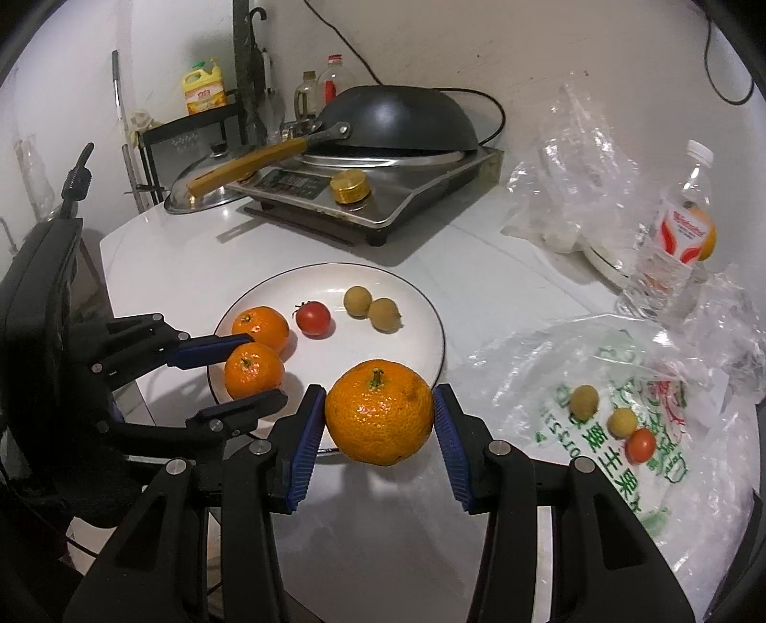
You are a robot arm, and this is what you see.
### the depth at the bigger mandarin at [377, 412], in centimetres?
The bigger mandarin at [377, 412] sits 9.9 cm from the camera.

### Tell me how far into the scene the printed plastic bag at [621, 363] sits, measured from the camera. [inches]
The camera sees the printed plastic bag at [621, 363] at a depth of 7.4 in.

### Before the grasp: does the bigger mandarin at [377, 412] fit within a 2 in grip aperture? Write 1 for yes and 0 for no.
1

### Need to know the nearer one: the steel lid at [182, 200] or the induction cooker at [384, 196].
Checking the steel lid at [182, 200] against the induction cooker at [384, 196], the one with less depth is the induction cooker.

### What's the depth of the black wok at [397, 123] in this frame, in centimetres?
Relative to the camera, the black wok at [397, 123] sits at a depth of 36.3 cm.

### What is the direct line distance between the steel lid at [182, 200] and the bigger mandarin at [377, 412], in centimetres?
The distance separating the steel lid at [182, 200] and the bigger mandarin at [377, 412] is roughly 66.9 cm.

